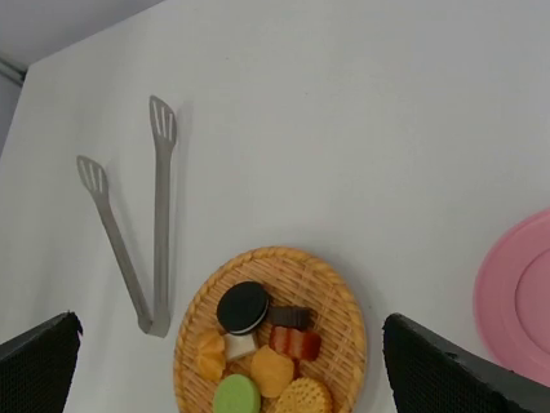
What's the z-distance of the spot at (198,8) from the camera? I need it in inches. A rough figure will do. The spot at (198,8) sits about 26 inches away.
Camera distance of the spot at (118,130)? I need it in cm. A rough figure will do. I'd estimate 66 centimetres.
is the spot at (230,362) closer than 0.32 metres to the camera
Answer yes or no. no
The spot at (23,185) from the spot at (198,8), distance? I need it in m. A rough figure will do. 0.37 metres
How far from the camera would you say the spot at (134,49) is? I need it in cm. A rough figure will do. The camera is 71 centimetres from the spot at (134,49).
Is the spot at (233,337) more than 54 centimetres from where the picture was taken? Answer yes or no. no
